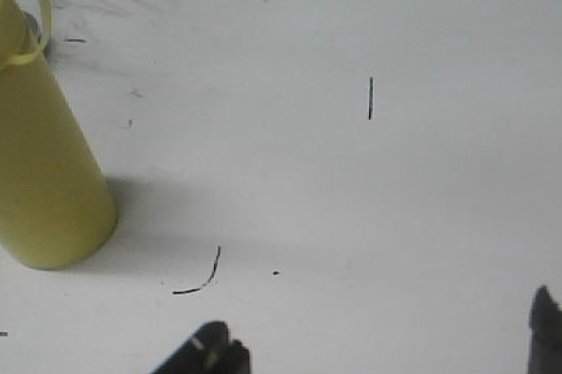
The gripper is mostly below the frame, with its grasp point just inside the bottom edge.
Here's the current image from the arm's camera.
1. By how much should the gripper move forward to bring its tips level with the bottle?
18.1cm
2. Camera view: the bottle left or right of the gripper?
left
